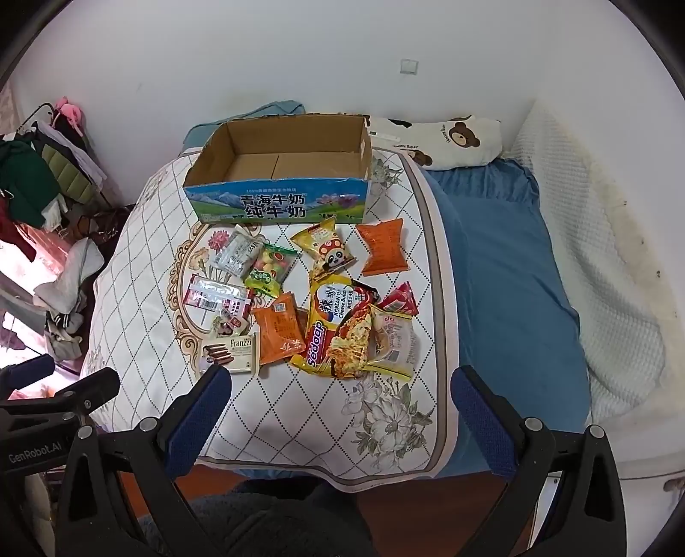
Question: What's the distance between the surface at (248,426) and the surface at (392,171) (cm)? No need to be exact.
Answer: 59 centimetres

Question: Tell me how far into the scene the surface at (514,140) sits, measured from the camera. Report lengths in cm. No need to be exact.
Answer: 110 centimetres

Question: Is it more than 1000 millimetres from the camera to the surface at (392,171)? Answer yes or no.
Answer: no

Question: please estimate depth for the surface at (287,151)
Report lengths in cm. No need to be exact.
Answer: 56 centimetres

